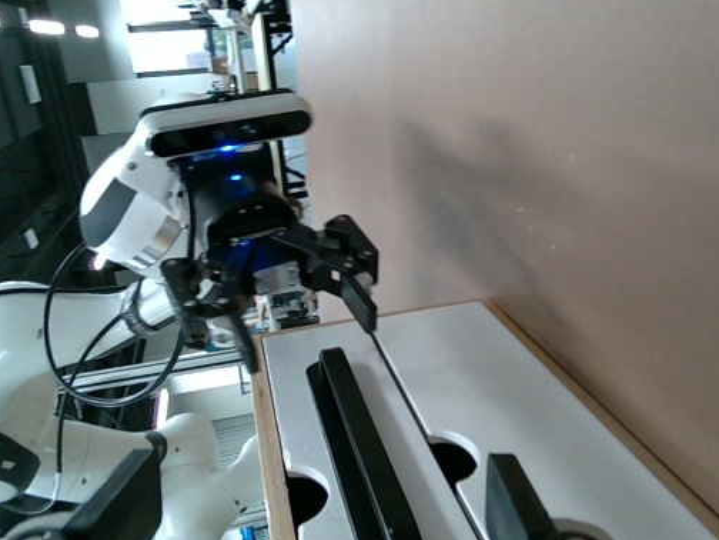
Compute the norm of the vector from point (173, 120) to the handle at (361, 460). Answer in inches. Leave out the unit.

11

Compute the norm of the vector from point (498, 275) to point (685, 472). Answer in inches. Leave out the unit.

8

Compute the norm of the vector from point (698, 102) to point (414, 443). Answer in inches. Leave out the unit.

8

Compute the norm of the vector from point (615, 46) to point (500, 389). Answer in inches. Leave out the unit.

8

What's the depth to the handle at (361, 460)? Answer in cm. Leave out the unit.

26

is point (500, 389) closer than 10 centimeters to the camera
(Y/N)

N.

